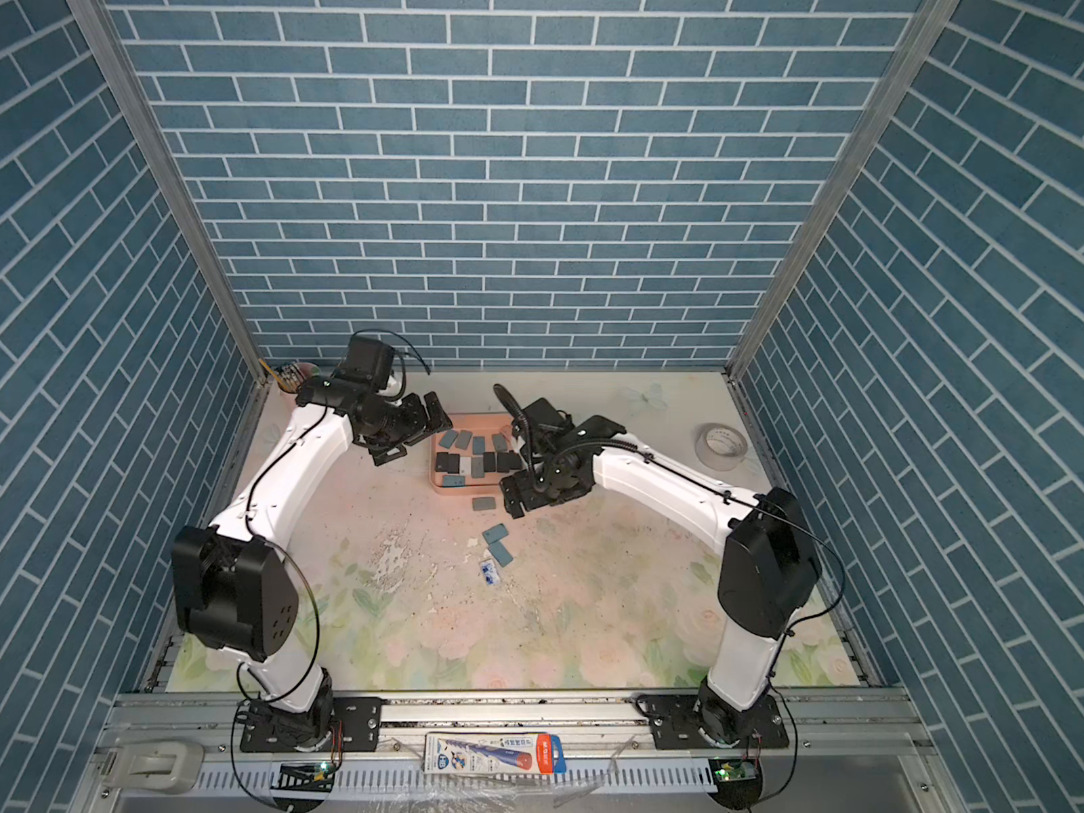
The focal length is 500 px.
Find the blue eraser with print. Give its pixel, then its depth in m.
(494, 534), 0.955 m
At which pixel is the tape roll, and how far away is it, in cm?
(723, 440), 110.6 cm
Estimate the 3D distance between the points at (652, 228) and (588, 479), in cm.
60.6
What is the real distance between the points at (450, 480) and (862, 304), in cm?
81.4
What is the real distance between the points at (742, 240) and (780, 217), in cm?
7.2
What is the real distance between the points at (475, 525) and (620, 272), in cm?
60.9
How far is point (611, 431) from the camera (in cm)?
64.2
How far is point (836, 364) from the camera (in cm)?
92.6
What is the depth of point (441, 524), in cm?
97.7
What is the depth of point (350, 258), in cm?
103.7
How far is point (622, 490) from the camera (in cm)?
60.3
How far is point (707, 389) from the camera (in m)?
1.214
